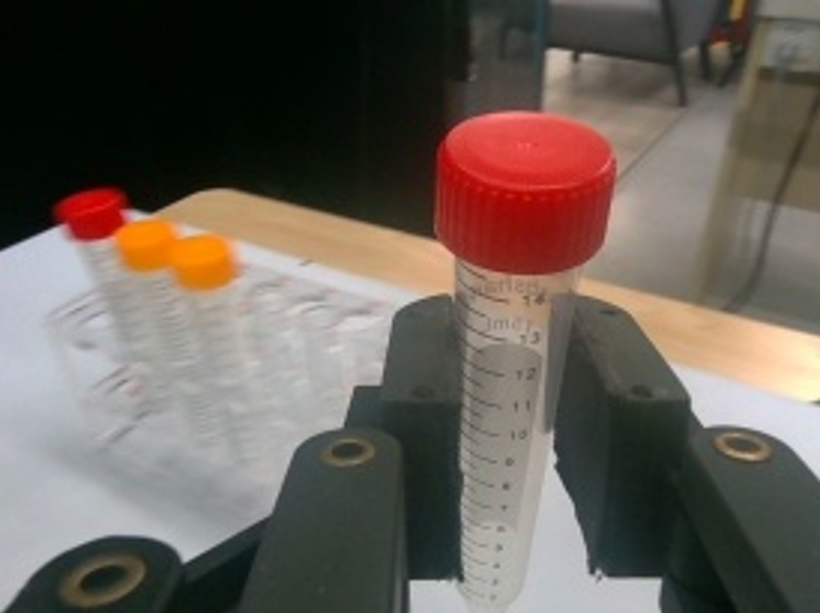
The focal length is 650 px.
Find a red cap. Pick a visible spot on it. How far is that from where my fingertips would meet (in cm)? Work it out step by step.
Where the fingertips would meet: pixel (511, 396), depth ≈ 11.2 cm
Red cap: pixel (525, 186), depth ≈ 6.5 cm
Forward = object depth - fingertip depth = 6.5 - 11.2 = -4.7 cm
Right of the fingertips ≈ -0.2 cm
Down from the fingertips ≈ -2.4 cm
Total distance = sqrt(forward^2 + right^2 + down^2) = sqrt((-4.7)^2 + (-0.2)^2 + (-2.4)^2) = 5.3 cm
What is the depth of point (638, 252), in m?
1.899
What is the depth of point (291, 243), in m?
0.516
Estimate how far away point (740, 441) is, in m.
0.074
